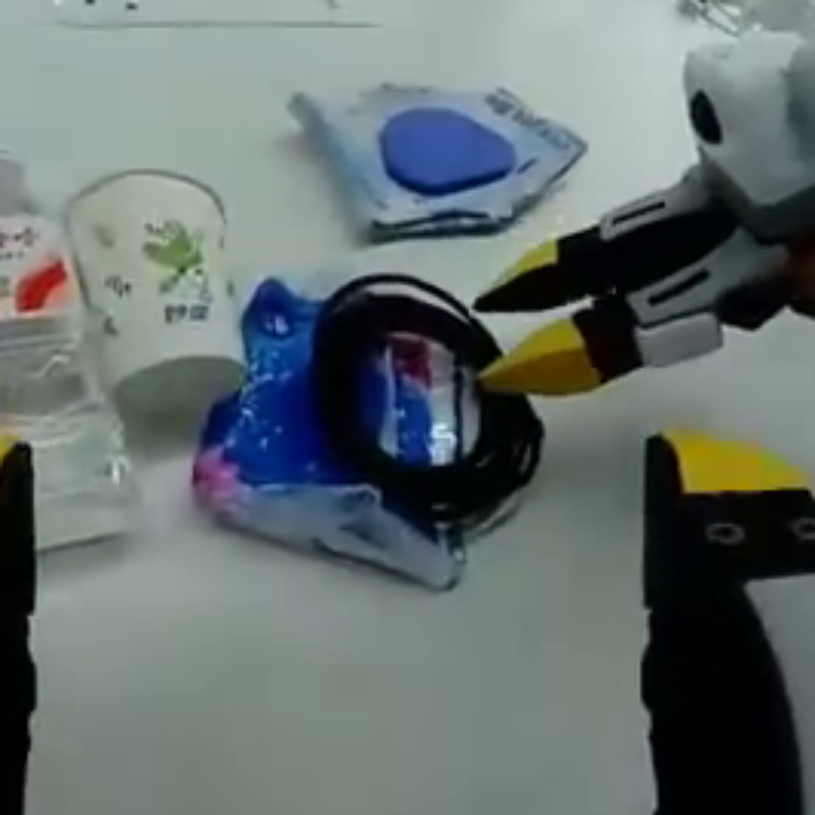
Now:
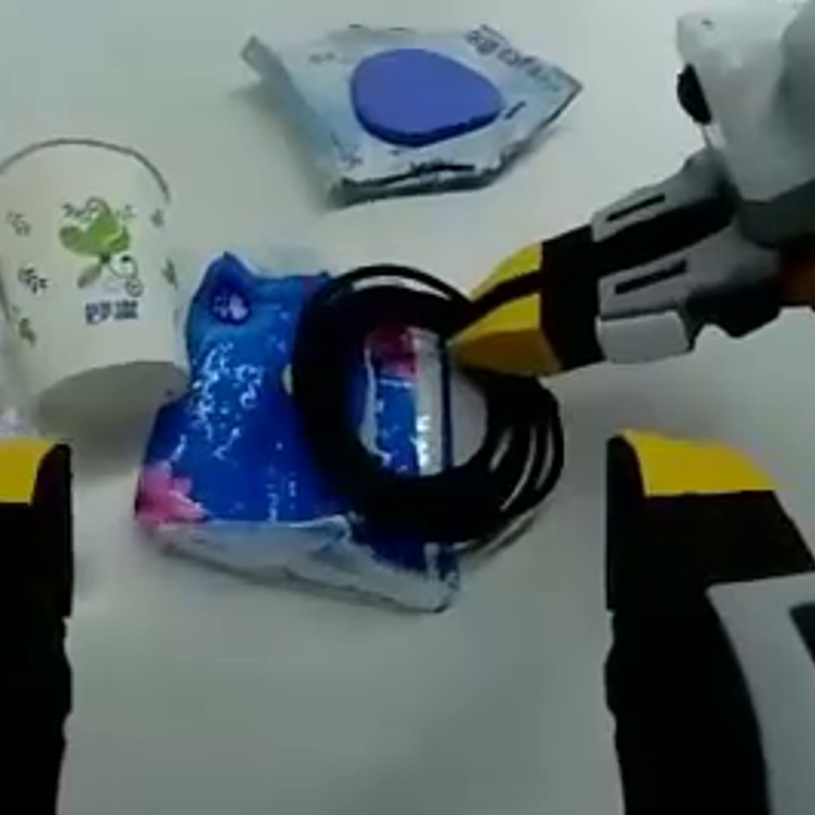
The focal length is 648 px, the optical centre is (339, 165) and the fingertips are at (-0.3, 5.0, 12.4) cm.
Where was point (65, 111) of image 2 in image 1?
[123, 145]
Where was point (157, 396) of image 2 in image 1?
[213, 393]
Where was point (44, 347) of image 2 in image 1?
[126, 341]
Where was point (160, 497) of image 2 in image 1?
[214, 474]
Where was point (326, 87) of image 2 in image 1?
[359, 139]
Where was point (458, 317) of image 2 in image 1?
[474, 339]
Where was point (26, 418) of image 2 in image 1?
[106, 398]
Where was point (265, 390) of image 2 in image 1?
[304, 393]
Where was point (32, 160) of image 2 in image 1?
[117, 185]
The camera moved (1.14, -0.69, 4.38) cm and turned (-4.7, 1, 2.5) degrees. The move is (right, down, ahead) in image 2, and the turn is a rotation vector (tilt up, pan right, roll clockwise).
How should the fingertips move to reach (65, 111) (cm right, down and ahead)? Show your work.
In image 1: (123, 145)
Lens distortion: too large to triangulate
Depth ≈ 31.4 cm
Right of the camera ≈ -14.2 cm
Down from the camera ≈ -2.8 cm
Offset = (right, down, depth) - fingertips = (-14.2, -2.8, 31.4) - (-0.3, 5.0, 12.4) = (-13.9, -7.8, 19.0) cm
Between the fingers? no
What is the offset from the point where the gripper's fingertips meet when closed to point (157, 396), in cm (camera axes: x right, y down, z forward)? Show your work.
In image 1: (213, 393)
Lens distortion: too large to triangulate
Depth ≈ 19.9 cm
Right of the camera ≈ -6.0 cm
Down from the camera ≈ 7.7 cm
Offset = (right, down, depth) - fingertips = (-6.0, 7.7, 19.9) - (-0.3, 5.0, 12.4) = (-5.7, 2.7, 7.5) cm
Between the fingers? no
